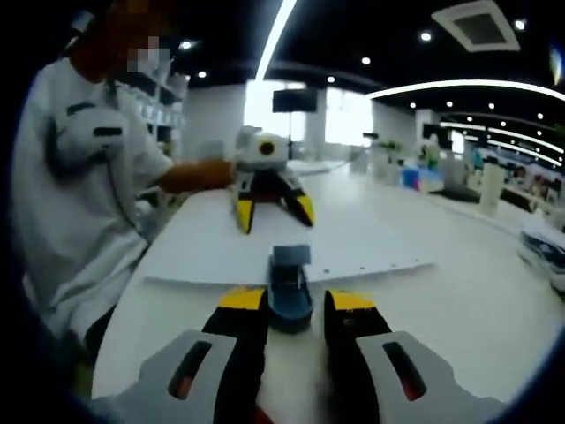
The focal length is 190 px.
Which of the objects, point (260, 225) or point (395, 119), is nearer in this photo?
point (260, 225)

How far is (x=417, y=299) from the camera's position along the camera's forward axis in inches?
4.58

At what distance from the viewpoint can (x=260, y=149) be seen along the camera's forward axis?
0.289 metres

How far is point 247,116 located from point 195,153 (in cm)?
152.8

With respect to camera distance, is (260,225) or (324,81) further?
(324,81)

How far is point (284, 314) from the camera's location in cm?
9.7

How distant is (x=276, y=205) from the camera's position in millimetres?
337

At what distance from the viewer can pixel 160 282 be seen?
5.02 inches

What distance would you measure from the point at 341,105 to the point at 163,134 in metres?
4.358

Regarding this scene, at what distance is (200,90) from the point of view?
11.661 feet

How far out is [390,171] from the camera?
1.813 ft

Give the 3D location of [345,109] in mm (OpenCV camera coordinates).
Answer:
(1443, -2648, 4551)

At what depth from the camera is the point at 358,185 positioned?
515 mm

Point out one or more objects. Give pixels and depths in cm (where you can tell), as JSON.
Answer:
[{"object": "white table", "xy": [459, 291]}, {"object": "punch", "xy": [290, 287], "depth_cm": 11.5}]

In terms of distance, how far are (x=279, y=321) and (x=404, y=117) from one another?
6.429 meters

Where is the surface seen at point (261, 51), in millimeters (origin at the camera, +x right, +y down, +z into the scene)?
(-636, -3118, 2829)

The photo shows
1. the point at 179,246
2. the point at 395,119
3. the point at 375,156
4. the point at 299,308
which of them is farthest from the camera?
the point at 395,119

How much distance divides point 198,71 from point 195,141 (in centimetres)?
171.5
